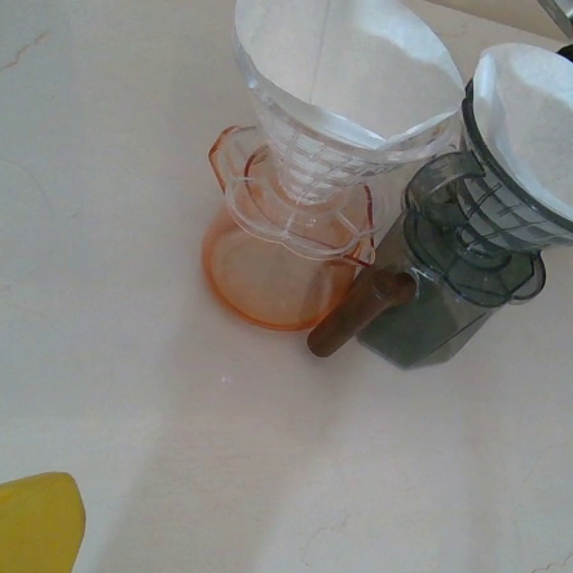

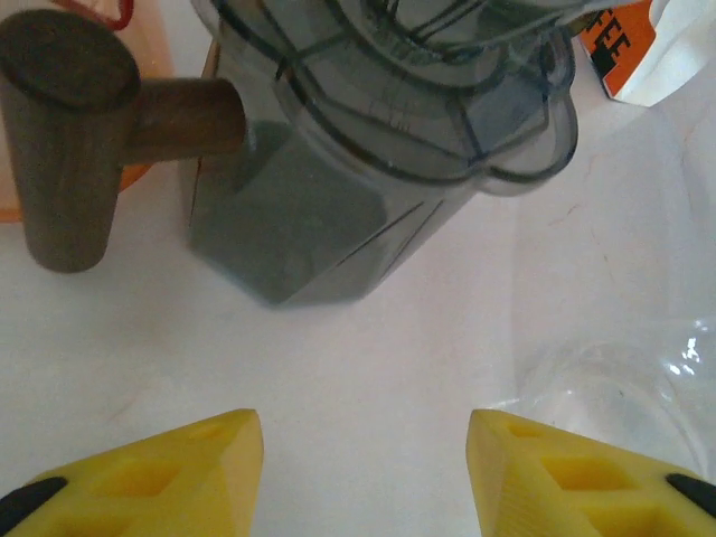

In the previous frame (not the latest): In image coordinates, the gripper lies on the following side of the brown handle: left.
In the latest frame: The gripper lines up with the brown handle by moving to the left.
